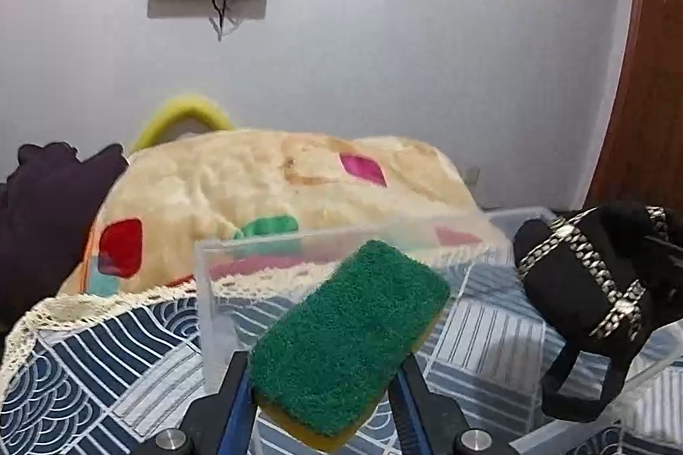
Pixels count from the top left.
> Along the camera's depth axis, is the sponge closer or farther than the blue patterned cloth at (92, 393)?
Closer
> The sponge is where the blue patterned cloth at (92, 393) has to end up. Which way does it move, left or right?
Right
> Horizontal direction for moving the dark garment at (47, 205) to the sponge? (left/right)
Right
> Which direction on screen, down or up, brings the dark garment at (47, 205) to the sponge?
Down
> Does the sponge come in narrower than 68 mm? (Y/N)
Y
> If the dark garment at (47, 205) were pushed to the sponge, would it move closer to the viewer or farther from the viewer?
Closer
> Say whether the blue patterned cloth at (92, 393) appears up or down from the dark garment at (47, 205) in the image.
Down
